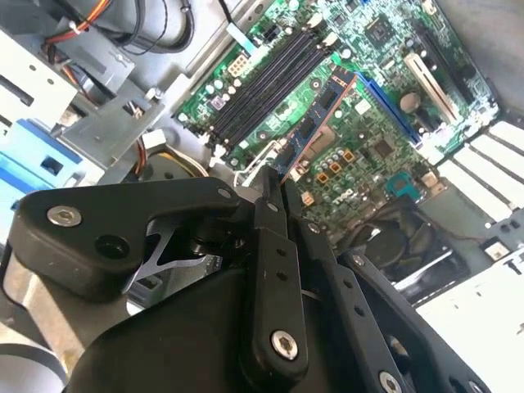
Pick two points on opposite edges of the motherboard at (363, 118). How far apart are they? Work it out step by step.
Actual size ~ 24.9 cm
Edge pixels: (257, 22), (439, 186)
Size in pixels = sqrt((439 - 257)**2 + (186 - 22)**2) = 245 px
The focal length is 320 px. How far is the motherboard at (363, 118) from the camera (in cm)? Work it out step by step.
Depth = focal length * actual size / size in pixels = 320 * 24.9 / 245 = 32.5 cm
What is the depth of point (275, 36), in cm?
29.1
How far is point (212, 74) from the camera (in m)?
0.31
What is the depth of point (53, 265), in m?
0.06
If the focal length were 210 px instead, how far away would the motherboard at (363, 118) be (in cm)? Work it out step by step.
Depth = focal length * actual size / size in pixels = 210 * 24.9 / 245 = 21.3 cm
